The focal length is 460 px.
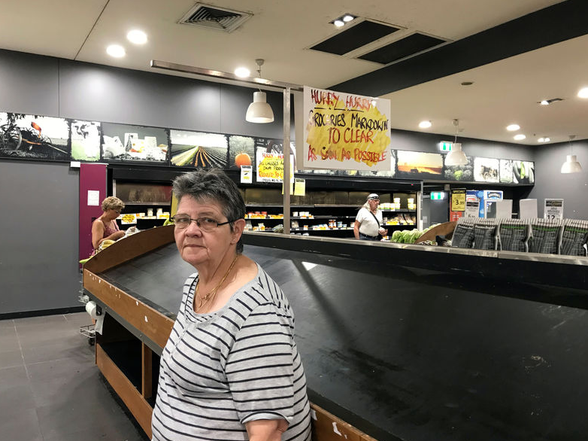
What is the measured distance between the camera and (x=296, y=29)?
18.3 ft

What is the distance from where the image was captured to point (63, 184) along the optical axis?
6757 millimetres

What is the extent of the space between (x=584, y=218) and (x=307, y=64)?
9054 millimetres

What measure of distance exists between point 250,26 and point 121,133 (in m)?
2.85

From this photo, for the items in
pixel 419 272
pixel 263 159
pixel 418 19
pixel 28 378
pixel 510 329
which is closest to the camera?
pixel 510 329

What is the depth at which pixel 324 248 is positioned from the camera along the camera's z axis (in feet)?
8.04

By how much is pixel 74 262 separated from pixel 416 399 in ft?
21.8

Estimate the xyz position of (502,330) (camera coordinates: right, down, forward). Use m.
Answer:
(0.61, 0.32, 1.35)

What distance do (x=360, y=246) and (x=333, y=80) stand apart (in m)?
6.19

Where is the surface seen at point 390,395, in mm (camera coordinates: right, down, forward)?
(278, 503, 1322)

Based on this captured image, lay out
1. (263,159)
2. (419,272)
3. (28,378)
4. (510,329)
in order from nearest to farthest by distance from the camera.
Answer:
(510,329) → (419,272) → (28,378) → (263,159)

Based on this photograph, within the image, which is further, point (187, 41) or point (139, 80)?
point (139, 80)

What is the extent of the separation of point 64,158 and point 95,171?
0.46 metres

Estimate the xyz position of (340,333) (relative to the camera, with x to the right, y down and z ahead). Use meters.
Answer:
(0.18, 0.42, 1.72)

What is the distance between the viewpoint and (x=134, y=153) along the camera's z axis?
7193 mm

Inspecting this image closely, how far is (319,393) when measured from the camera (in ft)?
4.63

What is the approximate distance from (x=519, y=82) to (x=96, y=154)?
6.32 m

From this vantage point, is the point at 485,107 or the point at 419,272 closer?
the point at 419,272

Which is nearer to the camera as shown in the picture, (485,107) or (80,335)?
(80,335)

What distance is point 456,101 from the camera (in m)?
7.87

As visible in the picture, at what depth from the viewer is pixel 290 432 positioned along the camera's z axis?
1191mm

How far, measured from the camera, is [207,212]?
133 cm

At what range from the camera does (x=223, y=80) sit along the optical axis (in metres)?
8.05
